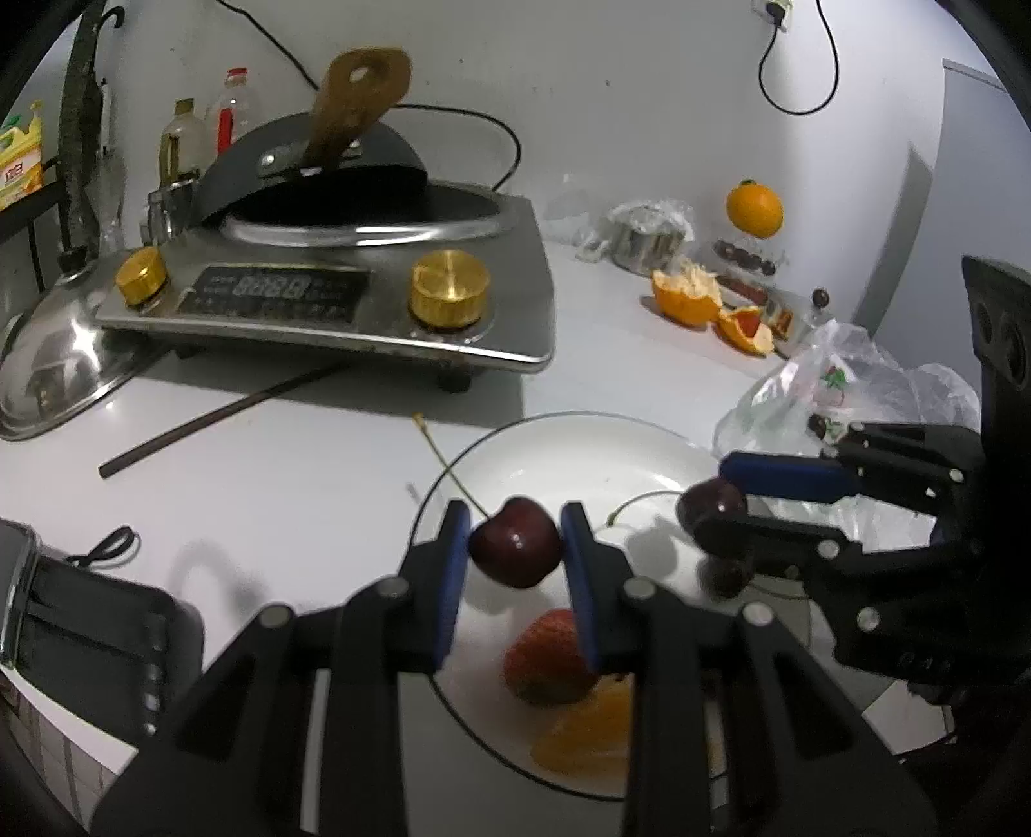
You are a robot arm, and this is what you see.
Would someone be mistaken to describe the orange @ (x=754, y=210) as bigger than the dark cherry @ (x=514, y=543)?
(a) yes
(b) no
b

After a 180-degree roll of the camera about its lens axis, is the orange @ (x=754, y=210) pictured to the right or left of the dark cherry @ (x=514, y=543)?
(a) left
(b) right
a

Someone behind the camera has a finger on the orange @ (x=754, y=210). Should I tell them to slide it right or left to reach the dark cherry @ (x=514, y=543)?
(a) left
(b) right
a

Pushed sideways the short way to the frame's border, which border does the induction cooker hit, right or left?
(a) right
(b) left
b

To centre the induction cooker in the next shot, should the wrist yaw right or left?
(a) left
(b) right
a

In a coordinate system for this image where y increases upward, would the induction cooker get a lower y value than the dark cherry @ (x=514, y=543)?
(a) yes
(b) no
b

